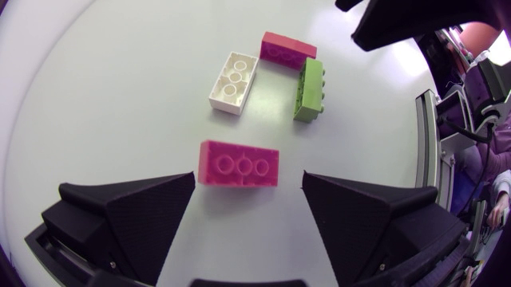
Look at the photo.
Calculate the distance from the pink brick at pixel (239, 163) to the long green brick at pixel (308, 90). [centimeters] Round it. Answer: 9 cm
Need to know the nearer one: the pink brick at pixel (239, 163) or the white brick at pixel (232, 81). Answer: the pink brick
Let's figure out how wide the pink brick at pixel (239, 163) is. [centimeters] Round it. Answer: 3 cm
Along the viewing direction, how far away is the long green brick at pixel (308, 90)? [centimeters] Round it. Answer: 16 cm
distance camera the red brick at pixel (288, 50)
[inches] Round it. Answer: 7 in
